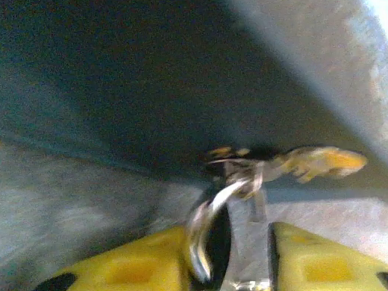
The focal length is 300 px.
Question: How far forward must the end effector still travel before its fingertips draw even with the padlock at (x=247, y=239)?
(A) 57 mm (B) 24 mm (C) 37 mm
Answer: C

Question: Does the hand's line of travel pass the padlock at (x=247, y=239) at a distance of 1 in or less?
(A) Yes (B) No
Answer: B

